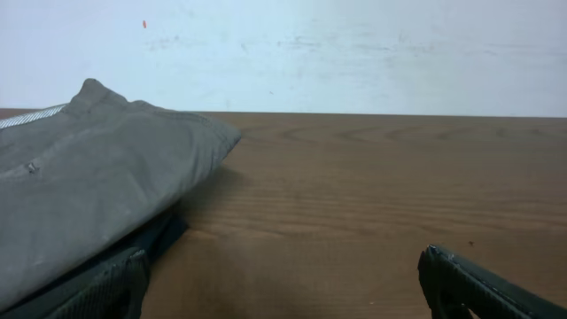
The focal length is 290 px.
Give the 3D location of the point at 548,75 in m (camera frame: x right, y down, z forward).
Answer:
(0.572, -0.183, 0.619)

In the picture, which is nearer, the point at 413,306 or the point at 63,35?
the point at 413,306

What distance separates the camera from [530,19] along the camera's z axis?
0.55 meters

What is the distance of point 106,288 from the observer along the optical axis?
2.88 inches

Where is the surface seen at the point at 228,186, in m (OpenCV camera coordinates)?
(-0.079, 0.036, 0.393)

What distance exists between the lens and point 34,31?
0.51 meters

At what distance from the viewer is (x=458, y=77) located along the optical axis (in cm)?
59.9

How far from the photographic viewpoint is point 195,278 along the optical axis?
0.891 ft

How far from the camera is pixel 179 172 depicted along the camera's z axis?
0.829 feet

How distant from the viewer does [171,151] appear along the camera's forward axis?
265 millimetres

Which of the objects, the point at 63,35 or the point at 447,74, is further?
the point at 447,74

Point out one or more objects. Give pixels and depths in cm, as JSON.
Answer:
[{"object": "pale wall", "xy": [354, 54], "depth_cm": 55.4}]

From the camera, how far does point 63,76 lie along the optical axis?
54.5 centimetres

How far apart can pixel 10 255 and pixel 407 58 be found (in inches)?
24.53

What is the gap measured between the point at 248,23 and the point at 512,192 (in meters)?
0.50

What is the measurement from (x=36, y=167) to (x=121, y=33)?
0.36 m

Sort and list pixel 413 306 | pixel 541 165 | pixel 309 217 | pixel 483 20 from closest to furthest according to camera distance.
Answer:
1. pixel 413 306
2. pixel 309 217
3. pixel 541 165
4. pixel 483 20

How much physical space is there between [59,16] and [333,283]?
61.8cm
